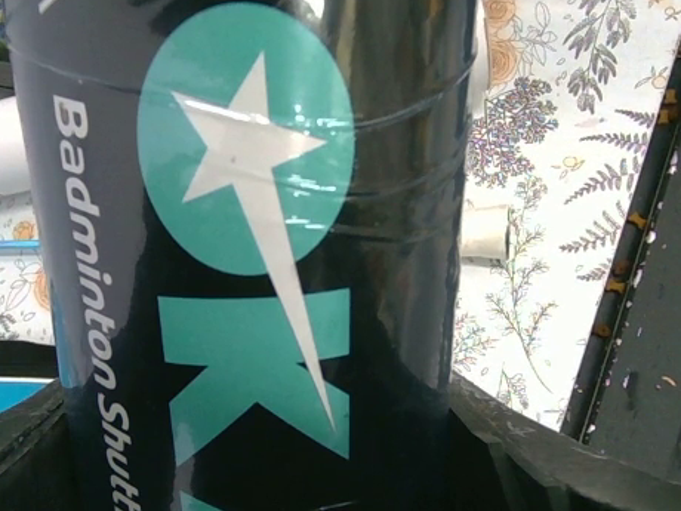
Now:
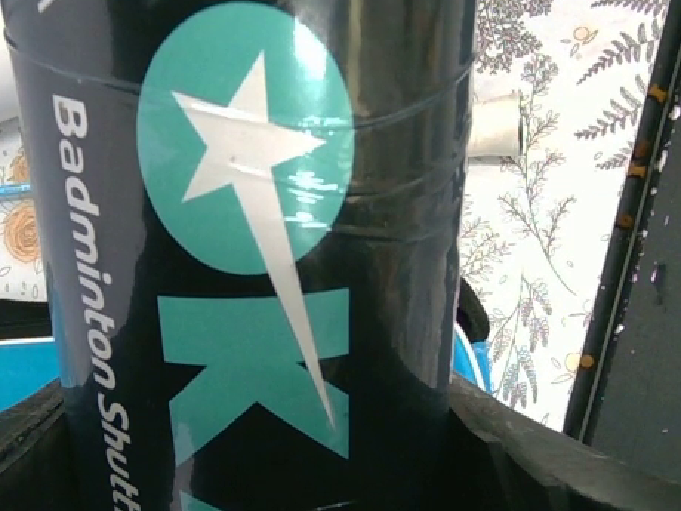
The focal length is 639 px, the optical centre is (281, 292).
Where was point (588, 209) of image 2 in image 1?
[567, 314]
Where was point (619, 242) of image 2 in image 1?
[596, 350]
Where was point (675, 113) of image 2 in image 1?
[651, 237]
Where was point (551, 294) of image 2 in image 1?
[528, 389]
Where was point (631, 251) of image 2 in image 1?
[607, 358]
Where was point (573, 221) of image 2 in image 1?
[552, 324]
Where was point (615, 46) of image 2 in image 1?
[599, 175]
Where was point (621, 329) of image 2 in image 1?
[592, 429]
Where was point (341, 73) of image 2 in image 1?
moved
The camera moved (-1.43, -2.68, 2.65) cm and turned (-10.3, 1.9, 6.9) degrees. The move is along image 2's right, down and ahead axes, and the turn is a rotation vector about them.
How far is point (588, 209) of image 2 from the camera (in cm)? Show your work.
Same point in image 1: (567, 314)
Lens distortion: small
Without the rotation = (567, 314) rotated by (10.3, -1.9, -6.9) degrees = (540, 166)
Shift in x = 540 - 588 = -48 px
Pixels from centre = 540 - 281 = 259 px
Depth = (focal length * move right - pixels from centre * move ahead) / shift = (639 * (-1.43) - 259 * 2.65) / (-48) = (-913.77 - 686.35) / (-48) = -1600.12 / (-48) = 33.3 cm
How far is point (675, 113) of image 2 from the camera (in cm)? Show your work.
Same point in image 1: (651, 237)
Lens distortion: small
Without the rotation = (651, 237) rotated by (10.3, -1.9, -6.9) degrees = (620, 76)
Shift in x = 620 - 675 = -55 px
Pixels from centre = 620 - 281 = 339 px
Depth = (focal length * move right - pixels from centre * move ahead) / shift = (639 * (-1.43) - 339 * 2.65) / (-55) = (-913.77 - 898.35) / (-55) = -1812.12 / (-55) = 32.9 cm
